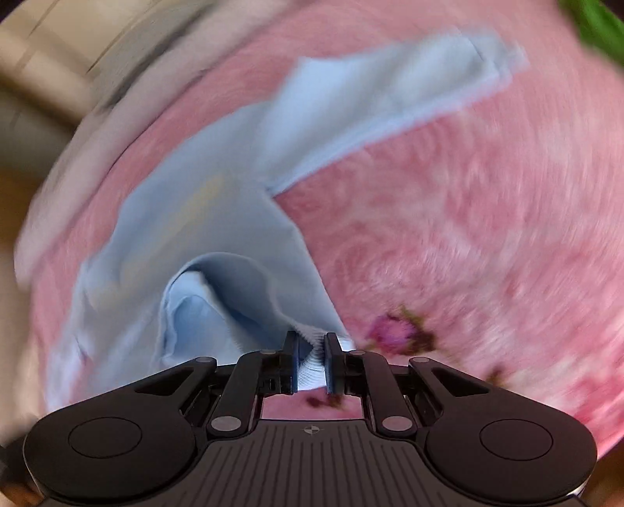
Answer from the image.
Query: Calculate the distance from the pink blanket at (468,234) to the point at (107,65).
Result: 102.3 cm.
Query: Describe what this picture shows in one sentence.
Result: A black gripper reaches toward a light blue long-sleeved garment, partly folded over, lying on a pink blanket with a floral print.
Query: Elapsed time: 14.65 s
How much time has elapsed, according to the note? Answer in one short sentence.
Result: The elapsed time is 14.65 s.
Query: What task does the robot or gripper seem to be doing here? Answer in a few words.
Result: Folding a garment
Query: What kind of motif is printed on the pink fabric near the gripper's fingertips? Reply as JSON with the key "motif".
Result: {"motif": "flower"}
